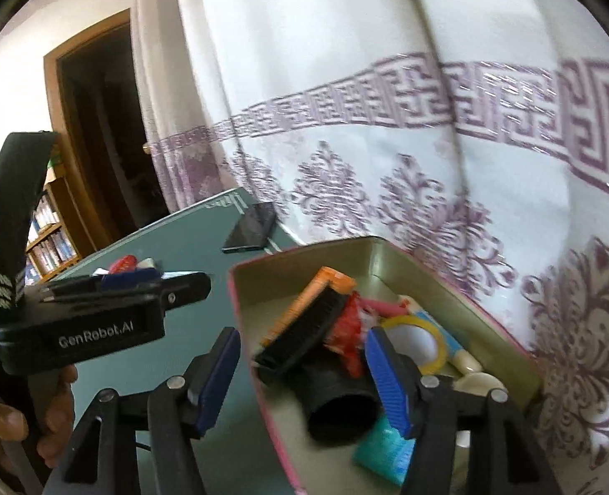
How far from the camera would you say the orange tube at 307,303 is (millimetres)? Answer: 212
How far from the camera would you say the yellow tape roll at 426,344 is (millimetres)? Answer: 161
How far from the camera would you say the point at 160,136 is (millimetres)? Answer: 665
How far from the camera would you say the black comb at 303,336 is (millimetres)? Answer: 188
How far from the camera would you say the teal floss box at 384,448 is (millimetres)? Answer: 113
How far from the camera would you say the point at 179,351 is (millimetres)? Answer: 246
